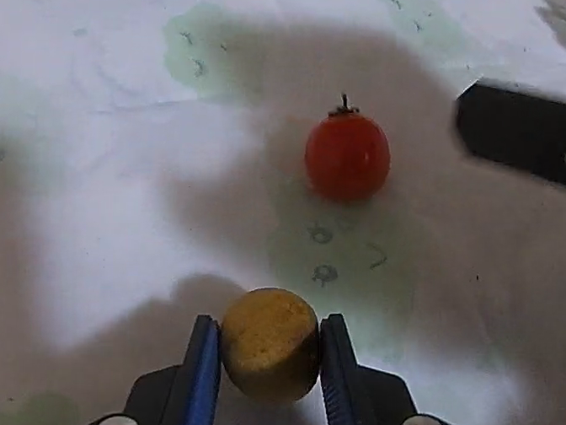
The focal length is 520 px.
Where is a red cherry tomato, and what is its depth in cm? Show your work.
Pixel: (347, 157)
Edges: (315, 193), (378, 125)
Apparent size = √((378 - 315)² + (193 - 125)²) = 93 px
True size ≈ 3.0 cm
Depth = focal length × true size / apparent size = 520 × 3.0 / 93 = 16.8 cm
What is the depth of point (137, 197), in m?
0.165
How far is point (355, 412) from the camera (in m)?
0.083
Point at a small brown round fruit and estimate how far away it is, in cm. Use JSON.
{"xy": [271, 355], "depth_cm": 11.4}
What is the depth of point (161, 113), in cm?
19.1
